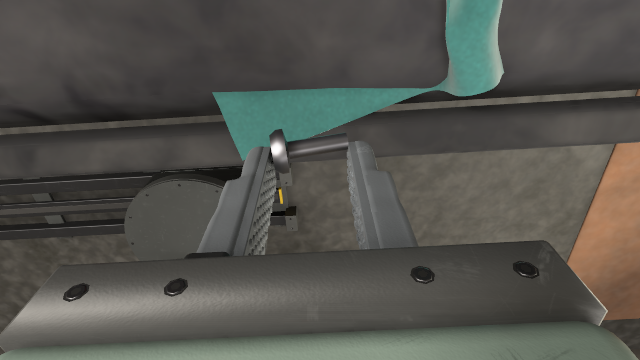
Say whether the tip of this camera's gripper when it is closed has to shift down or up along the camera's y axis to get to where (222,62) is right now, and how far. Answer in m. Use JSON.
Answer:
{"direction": "up", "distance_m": 0.056}

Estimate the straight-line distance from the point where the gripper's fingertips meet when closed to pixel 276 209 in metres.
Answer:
1.114

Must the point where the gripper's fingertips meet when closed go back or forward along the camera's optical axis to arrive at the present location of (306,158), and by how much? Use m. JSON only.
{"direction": "forward", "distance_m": 0.057}

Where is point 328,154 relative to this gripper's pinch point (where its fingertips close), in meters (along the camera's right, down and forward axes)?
(0.010, -0.008, 0.055)

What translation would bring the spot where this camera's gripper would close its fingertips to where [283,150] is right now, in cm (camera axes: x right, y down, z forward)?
(-1.1, -0.4, -1.8)

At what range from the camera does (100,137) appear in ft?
0.699

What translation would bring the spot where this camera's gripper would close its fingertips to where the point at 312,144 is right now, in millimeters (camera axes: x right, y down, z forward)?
(1, -7, -11)

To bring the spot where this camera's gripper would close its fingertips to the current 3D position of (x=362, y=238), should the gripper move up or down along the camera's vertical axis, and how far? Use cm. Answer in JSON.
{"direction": "down", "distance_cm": 2.6}

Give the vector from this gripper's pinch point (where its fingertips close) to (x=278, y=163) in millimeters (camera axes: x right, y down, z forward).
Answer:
(-13, 1, -16)

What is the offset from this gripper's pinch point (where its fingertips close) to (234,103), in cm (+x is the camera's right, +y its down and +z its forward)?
(-4.7, -3.7, 4.3)

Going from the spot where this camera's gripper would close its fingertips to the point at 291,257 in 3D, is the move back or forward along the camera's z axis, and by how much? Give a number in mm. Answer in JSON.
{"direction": "back", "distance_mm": 87}

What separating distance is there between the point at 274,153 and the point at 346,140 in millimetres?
33

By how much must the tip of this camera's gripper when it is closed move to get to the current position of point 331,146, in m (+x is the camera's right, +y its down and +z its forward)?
(0.009, -0.007, -0.010)

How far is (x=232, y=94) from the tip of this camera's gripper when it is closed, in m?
0.076

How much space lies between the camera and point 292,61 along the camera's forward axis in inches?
7.52

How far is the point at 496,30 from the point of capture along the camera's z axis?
7.08 inches

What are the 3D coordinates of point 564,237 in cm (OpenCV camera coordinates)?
(96.1, 22.6, 136.2)

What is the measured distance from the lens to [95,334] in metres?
0.063
